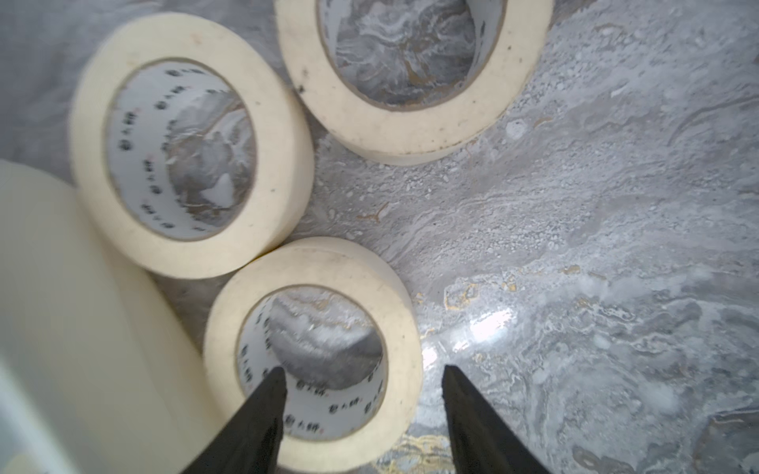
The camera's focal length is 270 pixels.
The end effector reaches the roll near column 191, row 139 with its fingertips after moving 11.0 centimetres to the left, 6.3 centimetres up and 10.7 centimetres forward.
